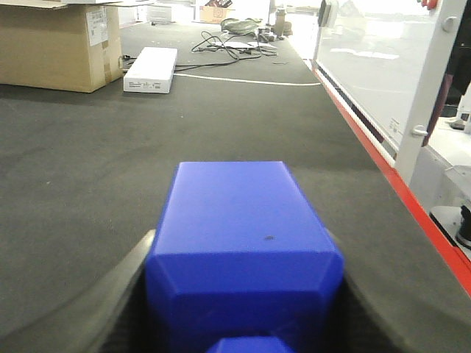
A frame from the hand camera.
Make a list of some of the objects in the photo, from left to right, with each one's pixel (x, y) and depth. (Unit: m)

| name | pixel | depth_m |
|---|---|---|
| brown cardboard box | [46, 44] | 1.031 |
| white rectangular box | [152, 71] | 1.205 |
| black cable | [210, 43] | 2.222 |

